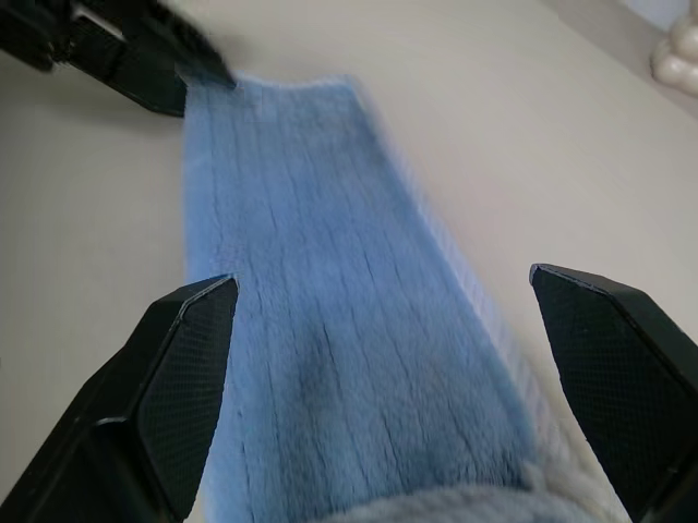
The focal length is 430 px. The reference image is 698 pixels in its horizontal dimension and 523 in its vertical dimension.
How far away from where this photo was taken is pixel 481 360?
156 millimetres

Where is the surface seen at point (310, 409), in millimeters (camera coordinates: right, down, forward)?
(-10, 47, 136)

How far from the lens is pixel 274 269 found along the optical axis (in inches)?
6.75

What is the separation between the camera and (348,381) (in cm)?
14.3

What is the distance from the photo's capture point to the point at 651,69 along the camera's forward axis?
444 mm

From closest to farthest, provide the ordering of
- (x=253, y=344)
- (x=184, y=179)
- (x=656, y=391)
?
(x=656, y=391) → (x=253, y=344) → (x=184, y=179)

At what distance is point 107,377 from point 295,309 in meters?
0.100

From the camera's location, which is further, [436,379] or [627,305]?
[436,379]

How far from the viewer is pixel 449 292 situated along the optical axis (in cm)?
17.8

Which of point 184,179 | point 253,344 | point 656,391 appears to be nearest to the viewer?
point 656,391

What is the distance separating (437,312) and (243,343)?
2.94 inches

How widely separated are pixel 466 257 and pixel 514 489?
100 mm

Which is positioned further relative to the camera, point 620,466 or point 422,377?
point 422,377

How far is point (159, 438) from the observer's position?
61 mm

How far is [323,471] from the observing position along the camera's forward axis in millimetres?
125

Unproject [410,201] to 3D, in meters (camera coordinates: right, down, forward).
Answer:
(0.034, -0.031, 0.220)

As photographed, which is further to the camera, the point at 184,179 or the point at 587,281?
the point at 184,179

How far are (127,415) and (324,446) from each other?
8.5cm

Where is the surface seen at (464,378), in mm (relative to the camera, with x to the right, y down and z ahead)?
(42, 41, 150)

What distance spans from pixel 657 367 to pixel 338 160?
0.186 metres

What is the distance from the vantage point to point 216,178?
0.666 ft

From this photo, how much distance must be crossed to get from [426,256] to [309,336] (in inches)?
2.70

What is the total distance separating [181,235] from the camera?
7.01 inches
